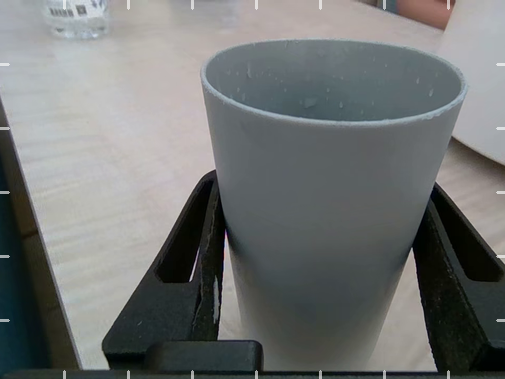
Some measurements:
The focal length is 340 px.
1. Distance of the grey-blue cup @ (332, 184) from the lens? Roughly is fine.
roughly 73 mm
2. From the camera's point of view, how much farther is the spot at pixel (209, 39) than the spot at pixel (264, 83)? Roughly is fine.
roughly 374 mm
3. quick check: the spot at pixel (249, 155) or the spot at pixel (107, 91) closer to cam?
the spot at pixel (249, 155)
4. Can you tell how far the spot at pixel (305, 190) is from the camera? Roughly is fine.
roughly 76 mm
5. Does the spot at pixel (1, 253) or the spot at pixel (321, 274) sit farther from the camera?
the spot at pixel (1, 253)
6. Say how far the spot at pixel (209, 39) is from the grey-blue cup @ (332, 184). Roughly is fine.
roughly 480 mm
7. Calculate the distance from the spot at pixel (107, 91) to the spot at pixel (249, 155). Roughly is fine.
roughly 315 mm
